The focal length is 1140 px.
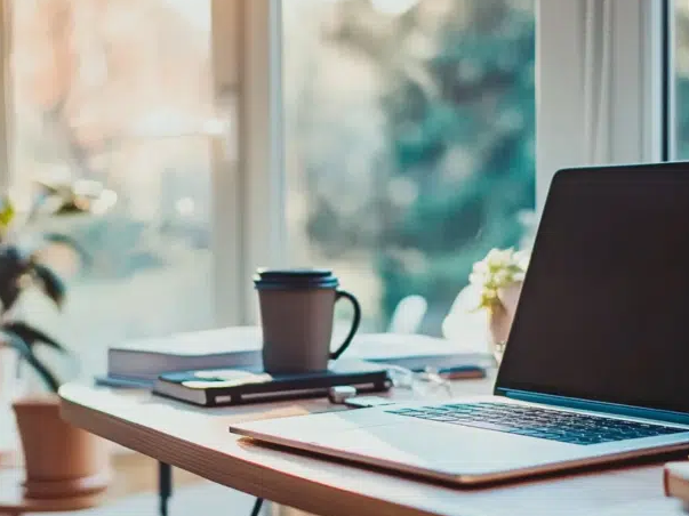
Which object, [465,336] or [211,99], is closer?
[465,336]

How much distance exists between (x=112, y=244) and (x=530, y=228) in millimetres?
985

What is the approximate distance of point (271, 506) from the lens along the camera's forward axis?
2364 mm

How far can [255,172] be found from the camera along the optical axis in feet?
7.66

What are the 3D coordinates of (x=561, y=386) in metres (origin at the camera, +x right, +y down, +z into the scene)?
(0.20, 0.12, 1.07)

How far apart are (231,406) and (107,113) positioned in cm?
133

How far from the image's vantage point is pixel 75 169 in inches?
93.4

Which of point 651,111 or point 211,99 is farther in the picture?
point 211,99

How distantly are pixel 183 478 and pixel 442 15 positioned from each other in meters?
1.07

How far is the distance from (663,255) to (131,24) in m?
1.60

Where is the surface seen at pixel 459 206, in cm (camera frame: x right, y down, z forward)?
(19, -9, 192)

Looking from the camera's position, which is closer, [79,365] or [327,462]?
[327,462]

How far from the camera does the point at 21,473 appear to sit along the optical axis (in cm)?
211

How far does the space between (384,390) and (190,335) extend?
38 cm

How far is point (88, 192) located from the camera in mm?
2212

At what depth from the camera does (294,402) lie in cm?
120

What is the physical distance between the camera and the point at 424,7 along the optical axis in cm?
198

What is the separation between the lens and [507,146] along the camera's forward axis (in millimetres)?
1798

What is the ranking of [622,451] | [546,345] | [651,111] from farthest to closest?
[651,111] → [546,345] → [622,451]

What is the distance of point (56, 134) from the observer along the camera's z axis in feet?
7.78

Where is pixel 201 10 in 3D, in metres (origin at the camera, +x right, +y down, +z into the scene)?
(-0.30, -0.51, 2.38)

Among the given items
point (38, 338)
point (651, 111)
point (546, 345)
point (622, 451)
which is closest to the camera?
point (622, 451)

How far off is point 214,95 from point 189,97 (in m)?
0.06
